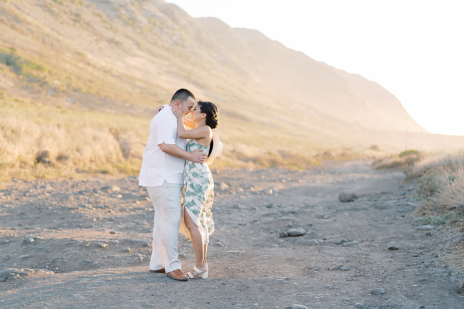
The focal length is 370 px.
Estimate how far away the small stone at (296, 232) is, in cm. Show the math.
Edges: (286, 232), (306, 231)
Real span: about 39.9 cm
Span in the image = sqrt((306 - 286)^2 + (232 - 231)^2) = 20 px
Depth = focal length * real span / span in the image = 370 * 39.9 / 20 = 738.1 cm
